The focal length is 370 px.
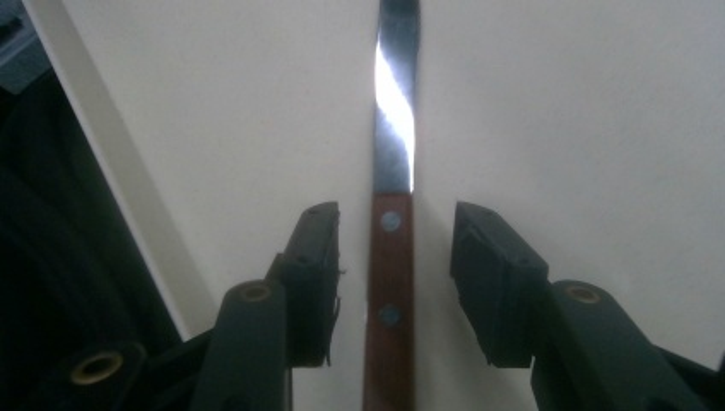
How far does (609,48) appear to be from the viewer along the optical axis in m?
0.125

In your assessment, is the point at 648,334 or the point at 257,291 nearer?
the point at 257,291

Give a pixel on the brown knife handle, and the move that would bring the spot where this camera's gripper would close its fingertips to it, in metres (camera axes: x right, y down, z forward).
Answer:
[389,290], offset (0.000, 0.022, 0.011)

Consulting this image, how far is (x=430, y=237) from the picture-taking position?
126 millimetres

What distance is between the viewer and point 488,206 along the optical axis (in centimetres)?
12.4

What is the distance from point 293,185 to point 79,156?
0.145 meters

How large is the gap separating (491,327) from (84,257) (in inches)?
8.12

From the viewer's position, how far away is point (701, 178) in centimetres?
11.3

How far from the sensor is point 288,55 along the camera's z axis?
0.145 meters

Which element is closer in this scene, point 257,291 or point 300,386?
point 257,291

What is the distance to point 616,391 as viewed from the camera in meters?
0.047

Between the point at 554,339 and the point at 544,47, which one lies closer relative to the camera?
the point at 554,339

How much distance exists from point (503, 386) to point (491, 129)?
0.271ft

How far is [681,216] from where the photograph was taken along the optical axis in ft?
0.370

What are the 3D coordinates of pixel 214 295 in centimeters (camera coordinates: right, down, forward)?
(-5.4, 3.3, 13.7)

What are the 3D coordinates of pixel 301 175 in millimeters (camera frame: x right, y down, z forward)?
(-22, -11, 137)

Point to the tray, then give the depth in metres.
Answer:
(554,110), 0.124 metres

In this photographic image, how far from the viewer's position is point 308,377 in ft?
0.418

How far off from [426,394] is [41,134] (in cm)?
24.4
